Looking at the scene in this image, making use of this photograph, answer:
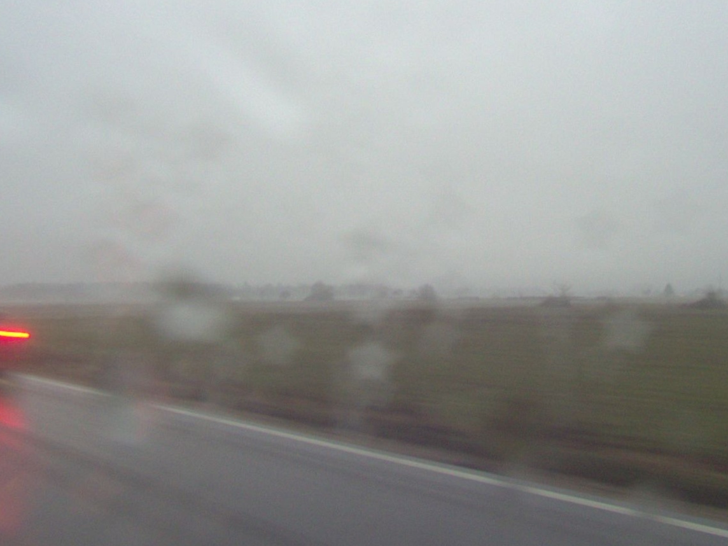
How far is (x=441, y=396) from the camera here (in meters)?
16.5

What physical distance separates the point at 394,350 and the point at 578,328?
2602cm

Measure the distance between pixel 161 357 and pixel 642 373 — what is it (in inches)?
802

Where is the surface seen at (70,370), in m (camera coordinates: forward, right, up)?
(10.71, -4.74, -1.55)

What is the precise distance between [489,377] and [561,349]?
13.1 m

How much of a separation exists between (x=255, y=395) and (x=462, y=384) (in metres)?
6.08

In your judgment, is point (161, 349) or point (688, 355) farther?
point (161, 349)

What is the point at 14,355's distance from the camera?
33.5ft

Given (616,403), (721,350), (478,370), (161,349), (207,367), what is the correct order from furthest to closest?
(161,349)
(721,350)
(207,367)
(478,370)
(616,403)

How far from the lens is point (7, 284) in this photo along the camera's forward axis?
33.5 feet

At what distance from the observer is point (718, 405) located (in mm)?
14010

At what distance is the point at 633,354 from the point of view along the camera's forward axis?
27.5 meters

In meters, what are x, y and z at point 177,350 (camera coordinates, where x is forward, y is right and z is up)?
(33.46, -9.52, -3.87)

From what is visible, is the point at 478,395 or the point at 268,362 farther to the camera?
the point at 268,362

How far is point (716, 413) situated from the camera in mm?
13164

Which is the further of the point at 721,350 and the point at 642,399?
the point at 721,350

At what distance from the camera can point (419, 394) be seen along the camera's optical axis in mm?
16426

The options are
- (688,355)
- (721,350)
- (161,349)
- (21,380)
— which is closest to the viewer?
(21,380)

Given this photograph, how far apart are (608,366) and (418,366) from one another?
6973mm

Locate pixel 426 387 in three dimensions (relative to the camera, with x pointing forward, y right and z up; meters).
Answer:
(18.22, 1.83, -3.23)

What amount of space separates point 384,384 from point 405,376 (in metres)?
1.76

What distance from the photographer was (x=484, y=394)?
1663 centimetres

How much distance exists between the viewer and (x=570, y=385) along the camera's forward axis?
58.1 feet
